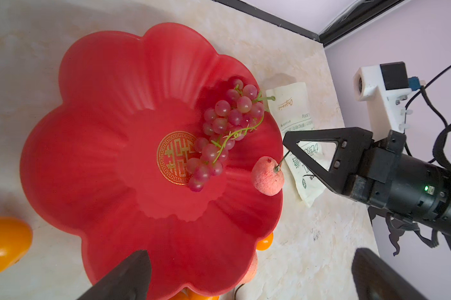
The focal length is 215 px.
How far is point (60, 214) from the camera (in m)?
0.14
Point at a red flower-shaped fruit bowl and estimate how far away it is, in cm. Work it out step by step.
Pixel: (106, 144)
Edges: (48, 114), (279, 217)
Span in the image = sqrt((279 - 48)^2 + (217 - 114)^2) = 253 px
Physical span ≈ 23.8 cm
Distance = focal length * physical span / span in the image = 215 * 23.8 / 253 = 20.2 cm
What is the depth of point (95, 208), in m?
0.18
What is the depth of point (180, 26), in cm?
22.8
